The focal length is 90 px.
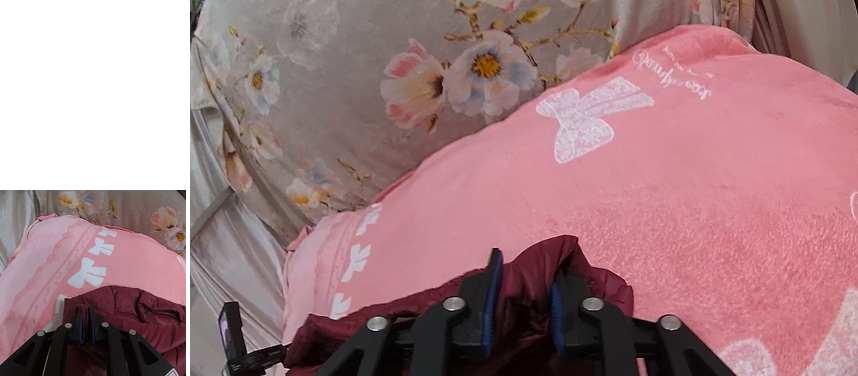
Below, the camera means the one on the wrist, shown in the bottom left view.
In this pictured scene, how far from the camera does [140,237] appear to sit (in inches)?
15.83

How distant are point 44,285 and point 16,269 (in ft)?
0.545

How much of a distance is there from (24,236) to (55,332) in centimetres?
50.8

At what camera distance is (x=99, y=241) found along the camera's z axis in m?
0.356

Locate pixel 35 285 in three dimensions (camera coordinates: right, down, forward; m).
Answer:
(-0.162, 0.007, 0.216)

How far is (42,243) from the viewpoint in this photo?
0.296 meters

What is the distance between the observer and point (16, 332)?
13.0 cm

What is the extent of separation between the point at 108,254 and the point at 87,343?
29.9cm

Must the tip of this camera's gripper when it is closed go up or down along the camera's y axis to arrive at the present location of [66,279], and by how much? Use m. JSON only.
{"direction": "up", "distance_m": 0.051}

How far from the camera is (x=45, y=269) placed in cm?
25.4

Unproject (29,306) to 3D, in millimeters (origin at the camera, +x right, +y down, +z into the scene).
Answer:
(-160, 60, 177)

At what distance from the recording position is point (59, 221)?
0.349m

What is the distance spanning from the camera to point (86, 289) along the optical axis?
0.222 m

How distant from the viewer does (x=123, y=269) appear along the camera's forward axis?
28.1cm

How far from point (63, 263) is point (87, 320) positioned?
0.722 ft

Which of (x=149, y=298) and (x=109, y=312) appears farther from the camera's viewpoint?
(x=149, y=298)

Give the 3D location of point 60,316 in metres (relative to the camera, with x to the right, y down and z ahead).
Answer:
(-0.071, 0.073, 0.175)

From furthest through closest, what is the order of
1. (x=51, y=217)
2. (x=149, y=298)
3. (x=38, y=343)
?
1. (x=51, y=217)
2. (x=149, y=298)
3. (x=38, y=343)

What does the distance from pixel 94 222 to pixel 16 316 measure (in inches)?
24.08

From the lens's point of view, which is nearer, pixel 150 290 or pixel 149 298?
pixel 149 298

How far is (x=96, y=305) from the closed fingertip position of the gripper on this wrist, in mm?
43

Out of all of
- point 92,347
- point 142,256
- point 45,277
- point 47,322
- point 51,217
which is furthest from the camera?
point 51,217

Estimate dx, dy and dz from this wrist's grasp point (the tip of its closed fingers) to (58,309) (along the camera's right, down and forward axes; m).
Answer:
(-0.065, 0.021, 0.056)

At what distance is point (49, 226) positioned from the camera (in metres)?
0.326

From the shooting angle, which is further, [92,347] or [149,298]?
[149,298]

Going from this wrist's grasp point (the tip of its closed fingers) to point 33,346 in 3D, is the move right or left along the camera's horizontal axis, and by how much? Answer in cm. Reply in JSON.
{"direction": "left", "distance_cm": 3.5}

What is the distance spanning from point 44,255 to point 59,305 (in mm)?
205
